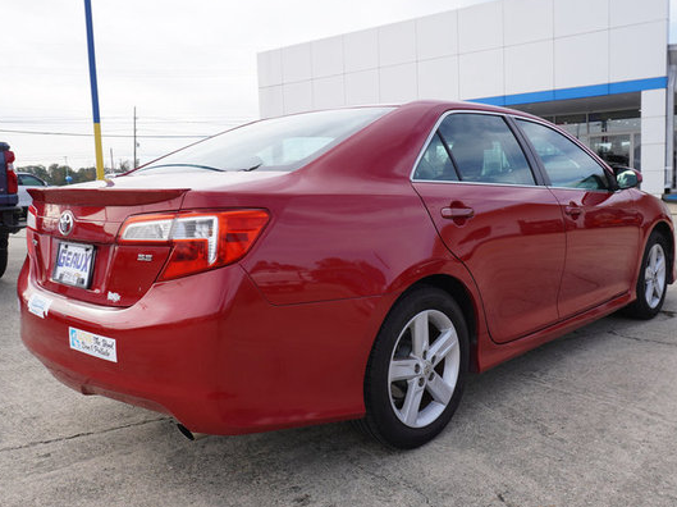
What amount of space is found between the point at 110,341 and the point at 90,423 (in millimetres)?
1058

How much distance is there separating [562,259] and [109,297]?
2.34 meters

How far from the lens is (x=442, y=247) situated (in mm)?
2533

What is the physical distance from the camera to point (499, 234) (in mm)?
2871

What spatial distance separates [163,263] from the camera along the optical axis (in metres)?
2.05

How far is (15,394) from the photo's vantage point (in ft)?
11.1

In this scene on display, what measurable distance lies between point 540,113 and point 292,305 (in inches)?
893

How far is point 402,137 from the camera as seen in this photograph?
8.64 ft

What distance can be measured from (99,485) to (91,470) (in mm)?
149

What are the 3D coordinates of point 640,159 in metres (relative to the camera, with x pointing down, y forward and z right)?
(-2.98, 19.20, 9.57)

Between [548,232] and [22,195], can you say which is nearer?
[548,232]

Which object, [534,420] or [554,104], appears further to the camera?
[554,104]

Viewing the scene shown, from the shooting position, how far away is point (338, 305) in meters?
2.17

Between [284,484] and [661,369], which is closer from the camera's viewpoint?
[284,484]

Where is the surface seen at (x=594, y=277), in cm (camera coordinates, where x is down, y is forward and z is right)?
(14, 371, 156)

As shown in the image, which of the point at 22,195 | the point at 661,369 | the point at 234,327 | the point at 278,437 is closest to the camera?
the point at 234,327

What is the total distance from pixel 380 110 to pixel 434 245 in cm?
73

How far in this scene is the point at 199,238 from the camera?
6.52 feet

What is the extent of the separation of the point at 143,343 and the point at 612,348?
303 centimetres

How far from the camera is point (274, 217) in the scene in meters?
2.05

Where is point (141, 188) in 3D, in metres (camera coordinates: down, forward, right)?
(-0.22, 2.16, -0.68)

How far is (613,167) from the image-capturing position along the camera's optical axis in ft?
14.4

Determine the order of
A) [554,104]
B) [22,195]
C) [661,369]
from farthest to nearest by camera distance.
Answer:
1. [554,104]
2. [22,195]
3. [661,369]
